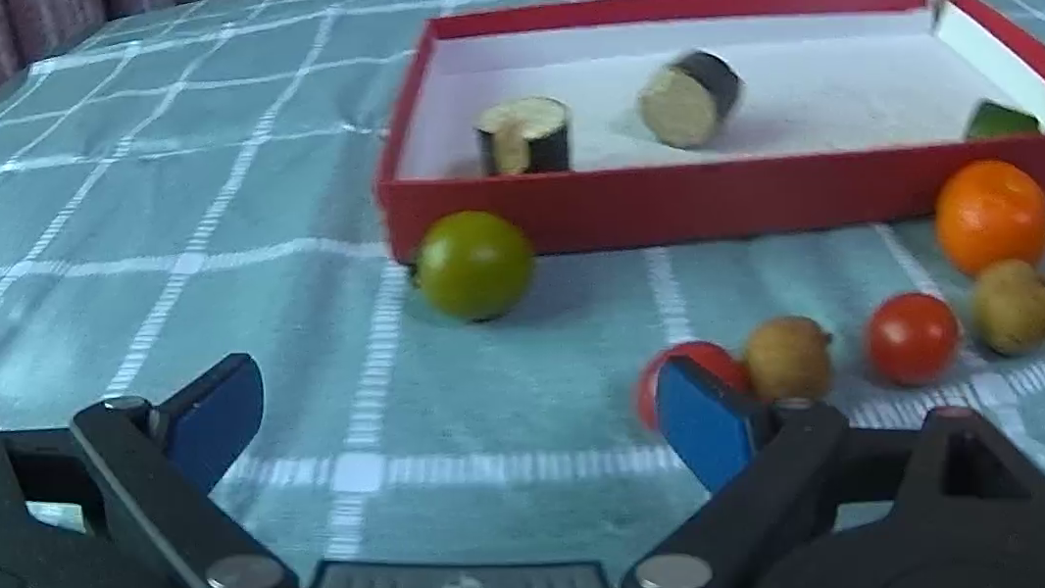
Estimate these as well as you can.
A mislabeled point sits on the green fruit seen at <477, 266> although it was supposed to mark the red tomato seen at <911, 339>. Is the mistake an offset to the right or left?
left
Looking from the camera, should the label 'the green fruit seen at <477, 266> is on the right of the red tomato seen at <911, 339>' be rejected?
yes
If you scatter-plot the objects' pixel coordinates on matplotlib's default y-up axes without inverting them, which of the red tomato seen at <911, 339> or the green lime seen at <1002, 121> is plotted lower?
the green lime
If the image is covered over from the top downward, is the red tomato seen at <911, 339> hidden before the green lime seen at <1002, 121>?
no
